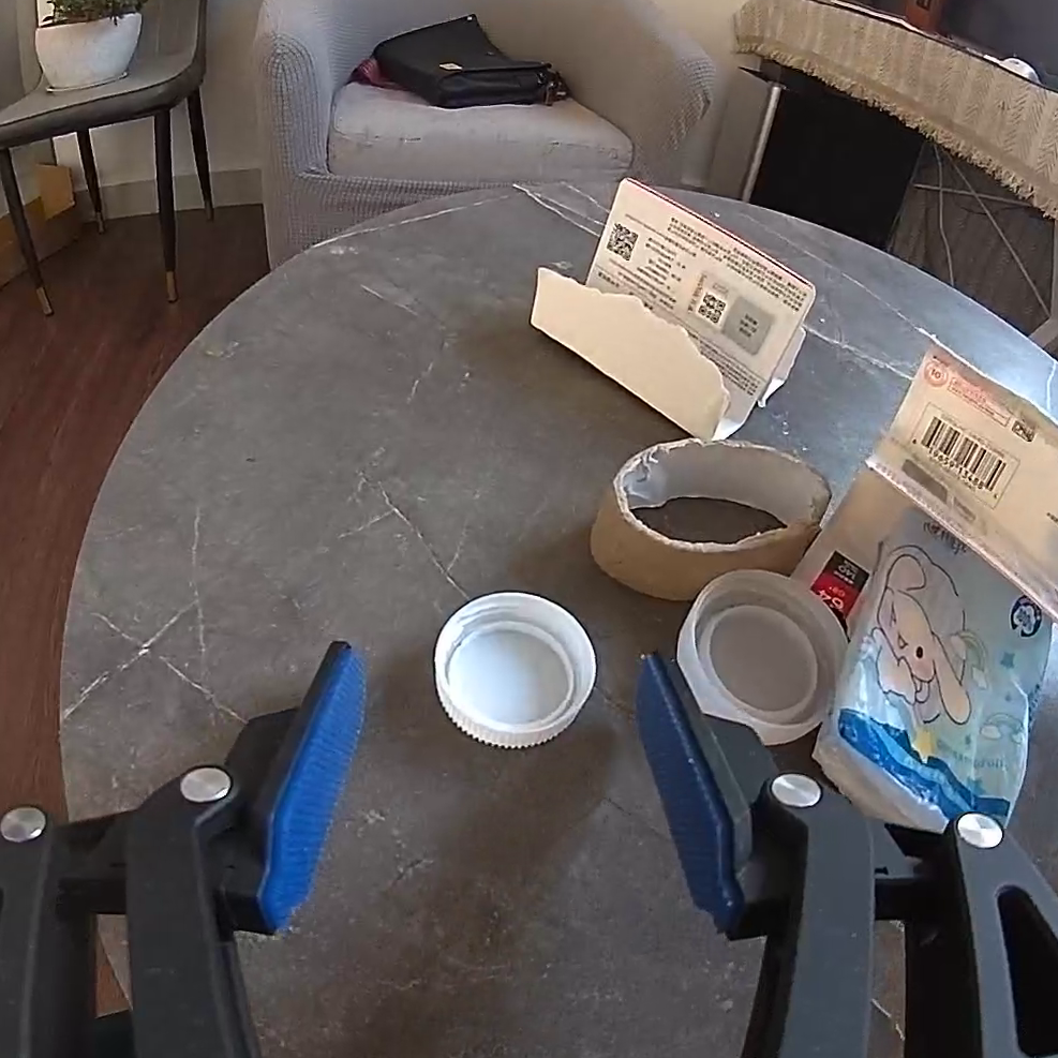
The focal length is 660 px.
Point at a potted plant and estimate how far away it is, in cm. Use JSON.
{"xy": [86, 46], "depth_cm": 81.5}
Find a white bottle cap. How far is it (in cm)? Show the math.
Location: (515, 665)
Opposite edges: (445, 627), (578, 710)
Size in the image = √((578 − 445)² + (710 − 627)²) = 157 px
True size ≈ 3.2 cm
Distance from the camera = focal length × true size ÷ size in the image = 660 × 3.2 ÷ 157 = 13.5 cm
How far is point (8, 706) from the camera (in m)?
0.574
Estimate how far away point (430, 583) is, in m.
0.146
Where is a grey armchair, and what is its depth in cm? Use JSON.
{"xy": [347, 152], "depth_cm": 85.6}
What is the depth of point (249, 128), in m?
1.305
